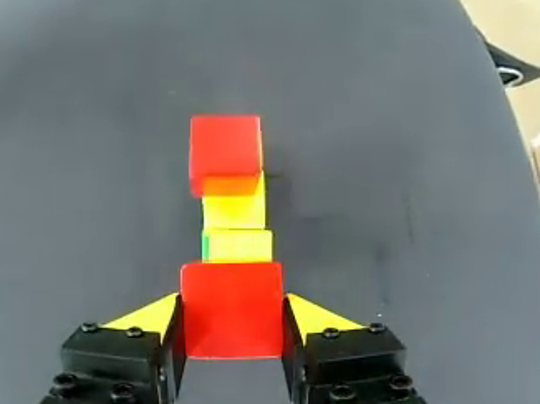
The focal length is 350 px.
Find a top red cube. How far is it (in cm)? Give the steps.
Position in the image: (226, 163)
Edges: (189, 155), (262, 155)
Size in pixels = 262 - 189 = 73 px
Actual size ≈ 3.1 cm
Depth = focal length · actual size / size in pixels = 350 · 3.1 / 73 = 14.9 cm
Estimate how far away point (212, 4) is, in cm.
34.5
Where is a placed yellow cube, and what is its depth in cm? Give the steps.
Position in the image: (222, 245)
Edges: (202, 246), (272, 246)
Size in pixels = 272 - 202 = 70 px
Actual size ≈ 3.3 cm
Depth = focal length · actual size / size in pixels = 350 · 3.3 / 70 = 16.5 cm
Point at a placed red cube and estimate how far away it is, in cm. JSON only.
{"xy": [232, 300], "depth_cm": 10.8}
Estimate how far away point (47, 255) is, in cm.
24.1
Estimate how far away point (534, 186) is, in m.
0.283
